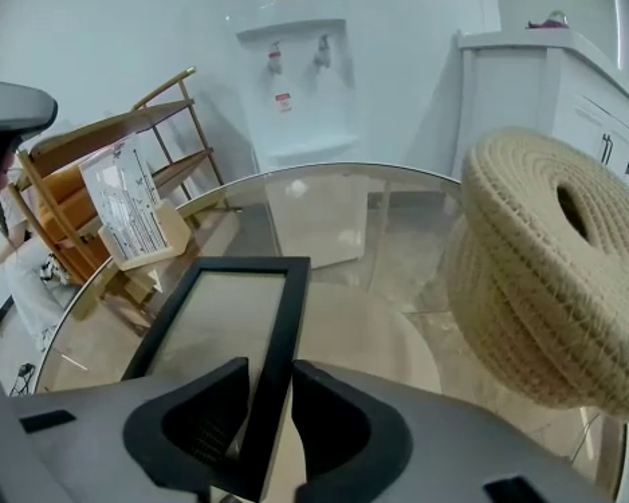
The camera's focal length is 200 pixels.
how far away is the spot at pixel (235, 157) from the camera in this shot -> About 871 millimetres from the camera.
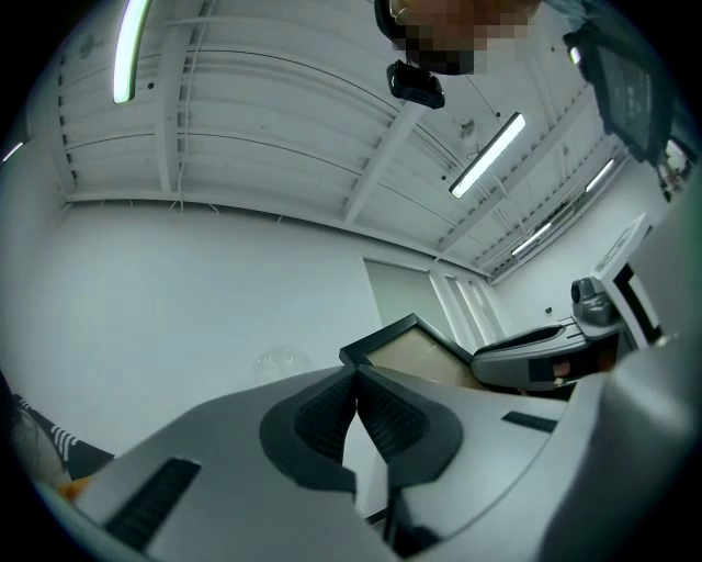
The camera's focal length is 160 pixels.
how far away is the spot at pixel (460, 332) from the camera in this shot -> About 2153 millimetres from the camera.
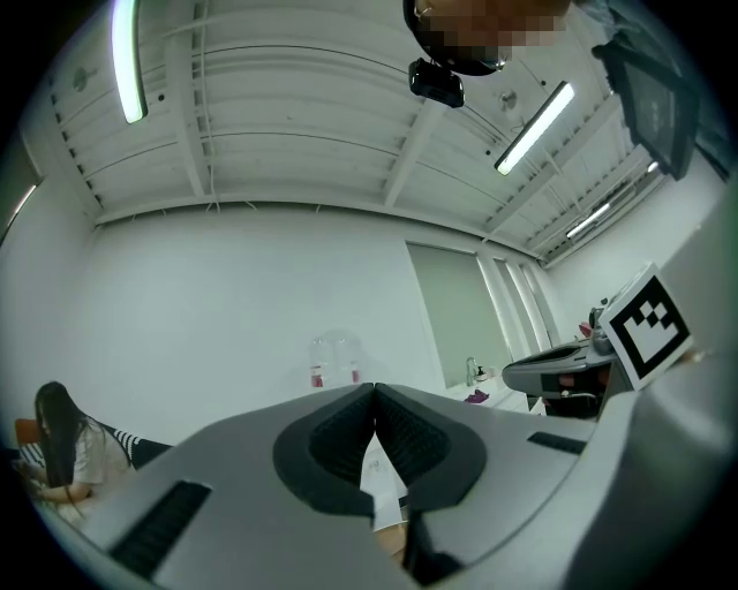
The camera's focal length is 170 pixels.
how far away is the spot at pixel (516, 243) from the camera in this shot -> About 2813 millimetres from the camera.
